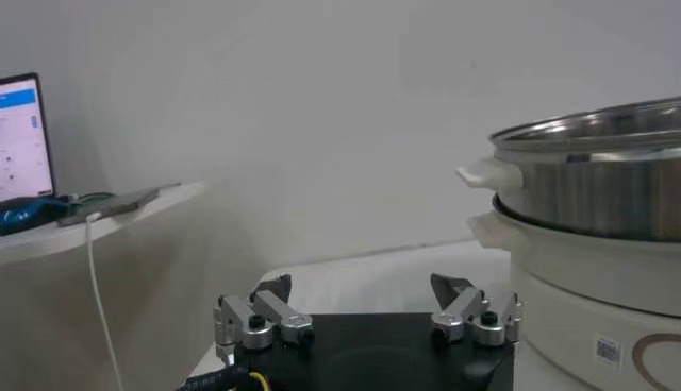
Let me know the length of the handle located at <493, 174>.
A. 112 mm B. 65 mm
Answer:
B.
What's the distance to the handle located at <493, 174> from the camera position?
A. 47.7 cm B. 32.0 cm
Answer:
B.
